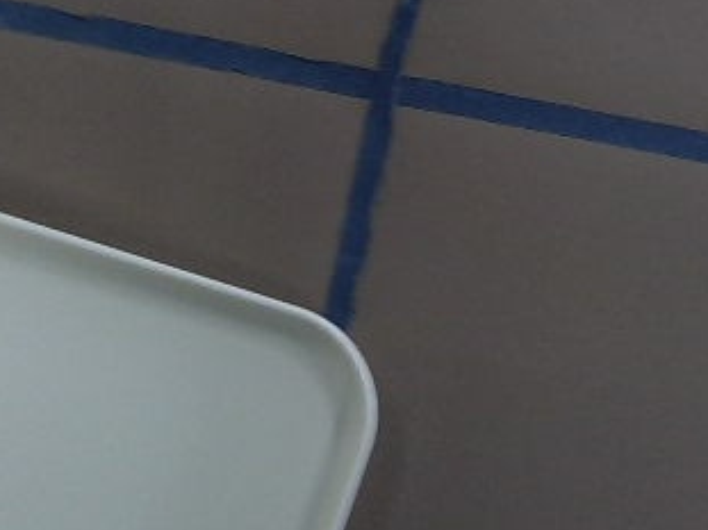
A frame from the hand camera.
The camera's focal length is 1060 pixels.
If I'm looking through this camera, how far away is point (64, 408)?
About 34 centimeters.
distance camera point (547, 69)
About 35 centimeters.
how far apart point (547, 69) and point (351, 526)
About 16 centimeters.
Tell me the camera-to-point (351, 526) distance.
About 35 centimeters.
